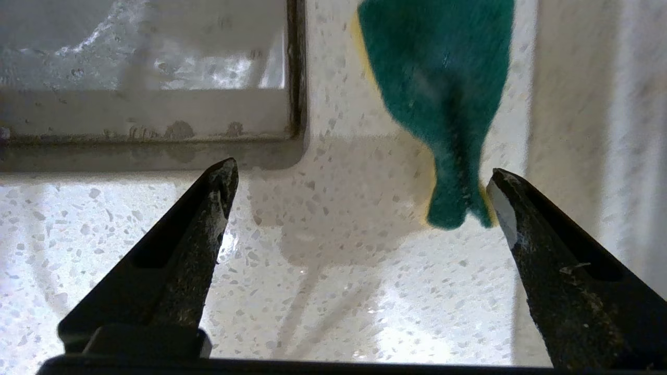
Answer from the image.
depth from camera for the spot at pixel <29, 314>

14.9 centimetres.

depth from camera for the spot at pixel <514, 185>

10.8 centimetres.

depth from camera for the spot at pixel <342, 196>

15.2 centimetres.

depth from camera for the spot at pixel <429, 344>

16.4 centimetres.

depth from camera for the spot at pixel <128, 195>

14.7 centimetres.

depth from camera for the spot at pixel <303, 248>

15.4 centimetres.

